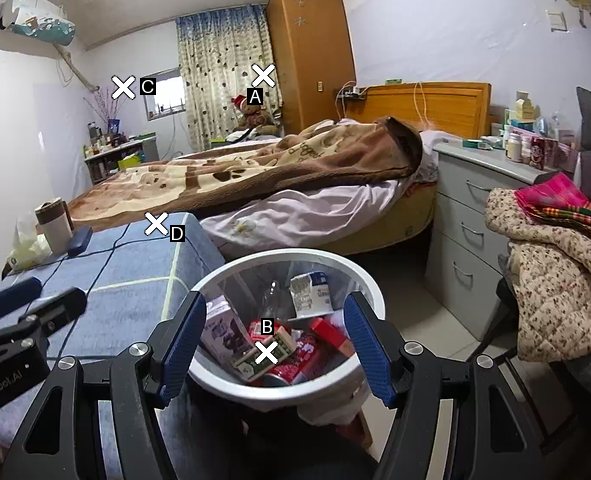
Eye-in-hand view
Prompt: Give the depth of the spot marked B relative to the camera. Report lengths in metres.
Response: 0.280 m

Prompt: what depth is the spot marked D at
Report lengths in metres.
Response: 0.562 m

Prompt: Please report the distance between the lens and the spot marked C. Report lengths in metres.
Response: 2.095 m

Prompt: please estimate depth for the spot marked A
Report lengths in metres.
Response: 2.413 m

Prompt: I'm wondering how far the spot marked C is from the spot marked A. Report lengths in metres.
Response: 1.600 m

